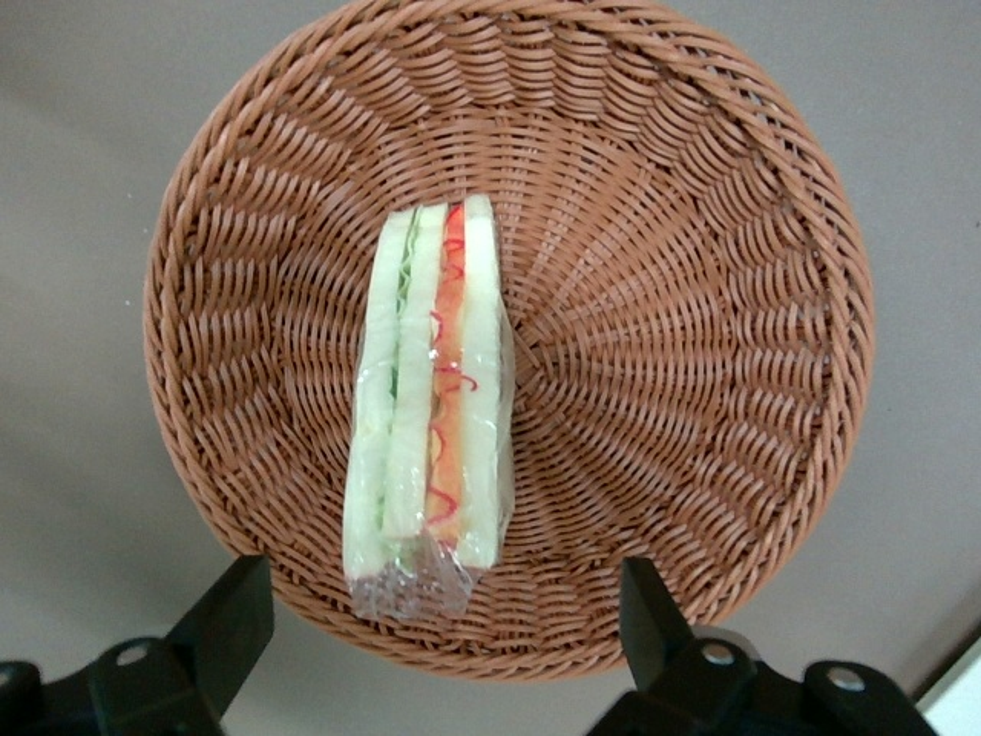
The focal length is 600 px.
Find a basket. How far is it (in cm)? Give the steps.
Location: (685, 269)
Edge pixels: (146, 340), (871, 340)
Apparent size = 871 - 146 = 725 px
Real size ~ 28.9 cm
Depth = focal length * real size / apparent size = 600 * 28.9 / 725 = 23.9 cm
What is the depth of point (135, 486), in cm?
32.8
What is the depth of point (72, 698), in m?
0.10
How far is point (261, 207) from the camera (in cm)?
25.4
